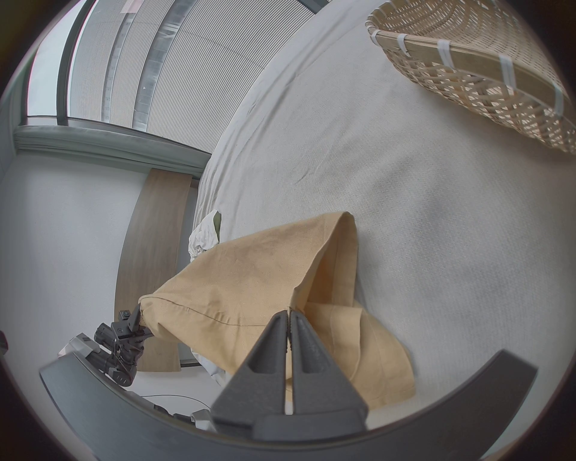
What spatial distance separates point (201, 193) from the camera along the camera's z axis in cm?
103.4

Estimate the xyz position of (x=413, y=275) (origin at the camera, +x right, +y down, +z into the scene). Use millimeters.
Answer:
(100, 35, 101)

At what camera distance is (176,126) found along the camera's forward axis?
91.5 cm

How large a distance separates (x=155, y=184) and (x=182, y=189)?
23.9 centimetres

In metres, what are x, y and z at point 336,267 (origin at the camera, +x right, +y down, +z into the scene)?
(0.044, 0.033, 0.136)

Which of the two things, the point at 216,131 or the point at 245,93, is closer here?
the point at 245,93

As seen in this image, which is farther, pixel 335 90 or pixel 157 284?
pixel 157 284

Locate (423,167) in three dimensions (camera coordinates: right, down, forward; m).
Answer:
(0.115, -0.055, 0.101)

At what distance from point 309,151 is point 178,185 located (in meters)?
1.368

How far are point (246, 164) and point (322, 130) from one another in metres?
0.272

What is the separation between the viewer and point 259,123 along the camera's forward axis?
1.333ft

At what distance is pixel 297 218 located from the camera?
0.726 ft

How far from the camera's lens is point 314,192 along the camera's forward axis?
0.664 ft

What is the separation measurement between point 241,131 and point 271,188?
44.3 centimetres

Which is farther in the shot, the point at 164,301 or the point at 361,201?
the point at 164,301

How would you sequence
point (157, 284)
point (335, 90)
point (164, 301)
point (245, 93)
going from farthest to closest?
1. point (245, 93)
2. point (157, 284)
3. point (164, 301)
4. point (335, 90)

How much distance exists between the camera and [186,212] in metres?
1.177

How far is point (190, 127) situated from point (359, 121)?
1.351 metres

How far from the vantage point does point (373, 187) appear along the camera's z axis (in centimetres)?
13.9

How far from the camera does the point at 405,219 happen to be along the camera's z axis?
0.112 m

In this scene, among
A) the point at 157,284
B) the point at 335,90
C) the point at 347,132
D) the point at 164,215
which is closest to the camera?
the point at 347,132

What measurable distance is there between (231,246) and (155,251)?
98.1cm

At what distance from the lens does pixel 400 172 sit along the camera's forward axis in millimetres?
117
